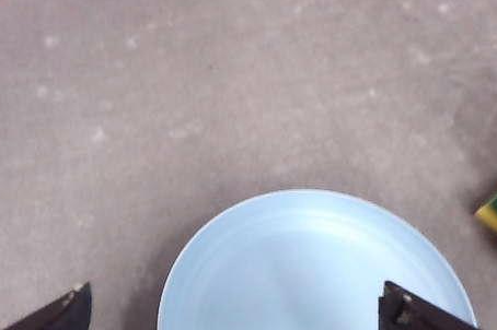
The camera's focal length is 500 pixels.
From the end effector fingertips to the plate at pixel (311, 320) it is two hundred eighteen millimetres.
